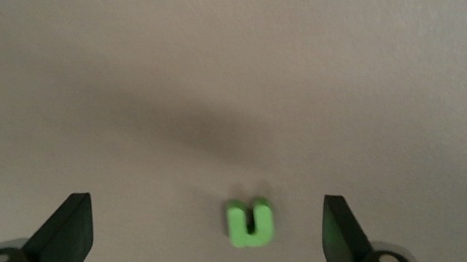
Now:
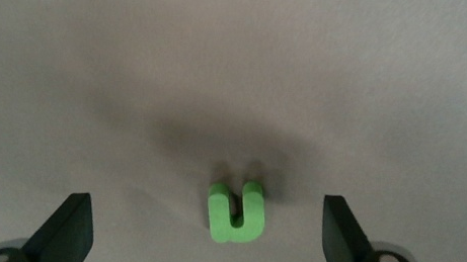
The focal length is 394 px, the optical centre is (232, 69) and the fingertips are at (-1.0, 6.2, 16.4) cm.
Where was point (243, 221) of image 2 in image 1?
[257, 229]
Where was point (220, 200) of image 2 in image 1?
[236, 212]
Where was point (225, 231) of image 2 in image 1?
[242, 237]
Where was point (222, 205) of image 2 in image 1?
[237, 216]
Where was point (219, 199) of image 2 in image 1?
[235, 212]
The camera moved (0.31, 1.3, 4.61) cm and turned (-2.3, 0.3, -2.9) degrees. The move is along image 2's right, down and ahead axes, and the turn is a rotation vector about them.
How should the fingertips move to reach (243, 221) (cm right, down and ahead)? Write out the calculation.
Same point in image 1: (257, 229)
Lens distortion: small
With the camera's turn undone = (257, 229) rotated by (2.3, -0.3, 2.9) degrees = (247, 212)
Parallax in y = 212 - 221 = -9 px, too small to triangulate
Depth ≈ 16.4 cm
Right of the camera = (x - centre x) * depth / focal length = (243 - 232) * 16.4 / 394 = 0.5 cm
Down from the camera = (y - centre y) * depth / focal length = (221 - 69) * 16.4 / 394 = 6.3 cm
Offset = (right, down, depth) - fingertips = (0.5, 6.3, 16.4) - (-1.0, 6.2, 16.4) = (1.5, 0.1, 0.0) cm
Between the fingers? yes
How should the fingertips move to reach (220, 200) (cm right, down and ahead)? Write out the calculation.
Same point in image 1: (236, 212)
Lens distortion: small
With the camera's turn undone = (236, 212) rotated by (2.3, -0.3, 2.9) degrees = (227, 194)
Parallax in x = 227 - 220 = 7 px, too small to triangulate
Depth ≈ 16.0 cm
Right of the camera = (x - centre x) * depth / focal length = (220 - 232) * 16.0 / 394 = -0.5 cm
Down from the camera = (y - centre y) * depth / focal length = (200 - 69) * 16.0 / 394 = 5.3 cm
Offset = (right, down, depth) - fingertips = (-0.5, 5.3, 16.0) - (-1.0, 6.2, 16.4) = (0.5, -0.9, -0.4) cm
Between the fingers? yes
